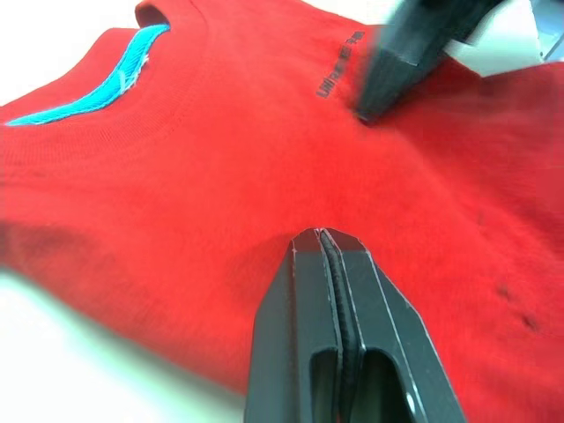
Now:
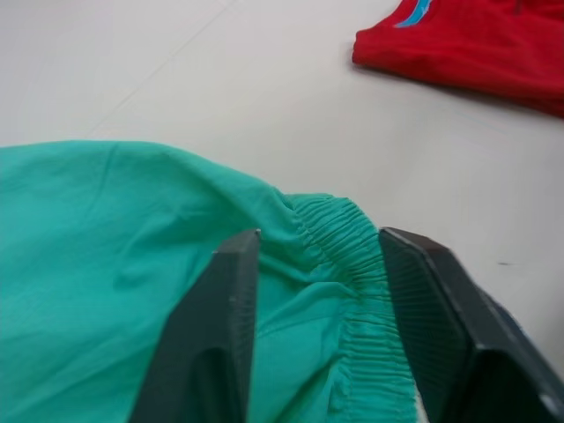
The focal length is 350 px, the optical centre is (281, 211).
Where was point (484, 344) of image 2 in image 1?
on the gripper
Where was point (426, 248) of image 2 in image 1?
on the gripper
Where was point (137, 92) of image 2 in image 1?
out of view
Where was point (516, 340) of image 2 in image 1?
on the gripper
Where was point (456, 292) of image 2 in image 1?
on the gripper
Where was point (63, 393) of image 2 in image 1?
out of view
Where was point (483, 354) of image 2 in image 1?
on the gripper
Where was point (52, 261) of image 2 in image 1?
out of view
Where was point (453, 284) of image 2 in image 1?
on the gripper
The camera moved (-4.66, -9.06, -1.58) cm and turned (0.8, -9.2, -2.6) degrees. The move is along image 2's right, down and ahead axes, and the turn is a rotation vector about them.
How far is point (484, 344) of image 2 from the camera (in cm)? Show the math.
In image 1: it moves with the camera, so can't triangulate
Estimated depth ≈ 5.6 cm
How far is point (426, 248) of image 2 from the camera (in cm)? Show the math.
In image 1: it moves with the camera, so can't triangulate
Estimated depth ≈ 7.4 cm
